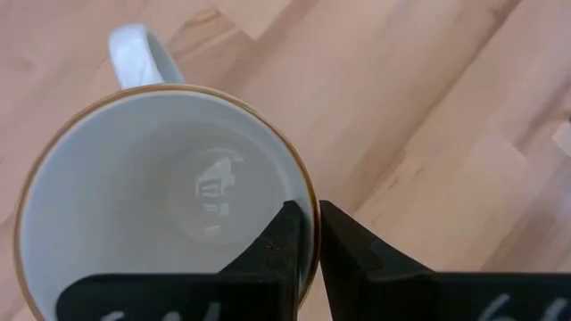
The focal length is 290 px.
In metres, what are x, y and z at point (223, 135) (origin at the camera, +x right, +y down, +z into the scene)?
(-0.023, -0.010, 0.110)

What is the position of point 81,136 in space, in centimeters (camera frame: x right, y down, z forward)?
(-6.3, -0.8, 9.1)

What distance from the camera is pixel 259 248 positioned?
69 mm

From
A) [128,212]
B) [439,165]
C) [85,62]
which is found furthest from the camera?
[439,165]

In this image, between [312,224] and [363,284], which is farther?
[312,224]

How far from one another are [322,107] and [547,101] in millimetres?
198

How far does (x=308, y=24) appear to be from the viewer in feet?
0.71

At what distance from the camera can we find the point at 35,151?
0.630ft

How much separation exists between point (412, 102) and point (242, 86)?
0.437 feet

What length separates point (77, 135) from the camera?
0.293 feet

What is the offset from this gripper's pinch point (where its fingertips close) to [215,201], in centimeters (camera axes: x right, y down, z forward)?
(-4.0, -0.1, 1.8)

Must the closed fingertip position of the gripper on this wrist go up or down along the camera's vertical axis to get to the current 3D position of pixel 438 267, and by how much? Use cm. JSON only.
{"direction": "down", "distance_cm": 6.7}

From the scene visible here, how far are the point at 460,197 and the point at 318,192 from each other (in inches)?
4.71

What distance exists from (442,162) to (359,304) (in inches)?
8.00

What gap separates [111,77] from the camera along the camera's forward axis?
7.81 inches

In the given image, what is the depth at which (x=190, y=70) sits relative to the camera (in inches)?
8.08

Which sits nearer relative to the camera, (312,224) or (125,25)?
(312,224)

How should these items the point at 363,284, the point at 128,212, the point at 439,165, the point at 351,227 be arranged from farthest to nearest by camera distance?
1. the point at 439,165
2. the point at 128,212
3. the point at 351,227
4. the point at 363,284

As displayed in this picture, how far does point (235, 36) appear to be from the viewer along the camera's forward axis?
0.688 feet

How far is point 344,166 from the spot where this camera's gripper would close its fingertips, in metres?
0.12

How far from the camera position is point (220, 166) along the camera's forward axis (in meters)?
0.12

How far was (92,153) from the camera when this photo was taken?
96mm

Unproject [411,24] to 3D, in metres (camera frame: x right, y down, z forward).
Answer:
(0.102, -0.109, 0.228)

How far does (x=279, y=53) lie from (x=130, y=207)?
0.15 m

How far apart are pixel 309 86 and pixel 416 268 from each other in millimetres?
176

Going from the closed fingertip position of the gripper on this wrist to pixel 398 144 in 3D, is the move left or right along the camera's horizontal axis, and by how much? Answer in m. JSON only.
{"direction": "right", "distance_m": 0.079}

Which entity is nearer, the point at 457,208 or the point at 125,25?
the point at 125,25
